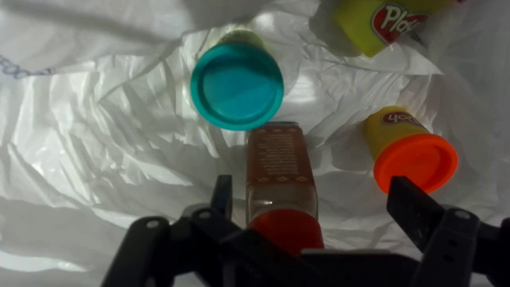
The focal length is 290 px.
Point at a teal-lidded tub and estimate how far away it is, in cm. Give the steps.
Location: (238, 85)
Opposite edges: (200, 115), (273, 58)
Apparent size = √((273 − 200)² + (115 − 58)²) = 93 px
Actual size ≈ 5.0 cm
Distance from the camera = focal length × actual size / apparent size = 290 × 5.0 / 93 = 15.6 cm
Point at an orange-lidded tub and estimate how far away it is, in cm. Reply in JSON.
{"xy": [416, 162], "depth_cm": 19.1}
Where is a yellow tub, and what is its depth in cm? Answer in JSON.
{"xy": [358, 23], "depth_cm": 15.2}
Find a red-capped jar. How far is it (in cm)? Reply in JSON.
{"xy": [281, 160], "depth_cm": 18.5}
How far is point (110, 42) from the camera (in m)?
0.20
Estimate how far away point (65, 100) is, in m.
0.22
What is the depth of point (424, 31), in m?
0.18
